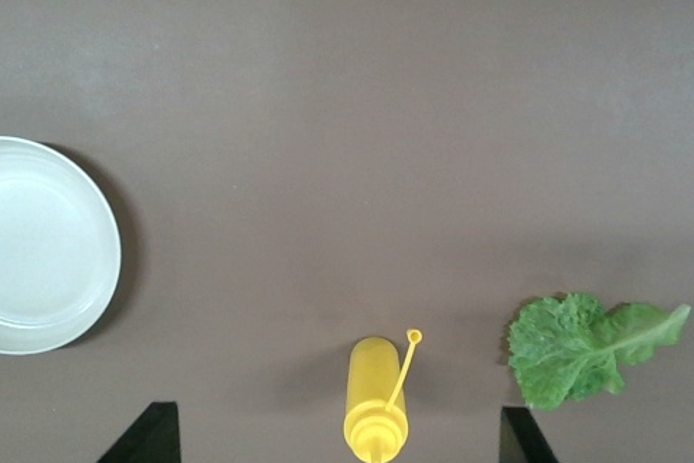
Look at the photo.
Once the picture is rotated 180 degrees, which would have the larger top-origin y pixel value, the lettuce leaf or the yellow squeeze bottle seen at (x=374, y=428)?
The lettuce leaf
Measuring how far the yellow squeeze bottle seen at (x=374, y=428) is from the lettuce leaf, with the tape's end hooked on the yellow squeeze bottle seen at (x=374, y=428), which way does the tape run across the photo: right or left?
Right
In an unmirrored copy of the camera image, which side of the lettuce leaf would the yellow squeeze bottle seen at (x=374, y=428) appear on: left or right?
Left
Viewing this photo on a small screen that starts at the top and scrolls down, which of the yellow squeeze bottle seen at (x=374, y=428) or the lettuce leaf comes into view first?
The lettuce leaf
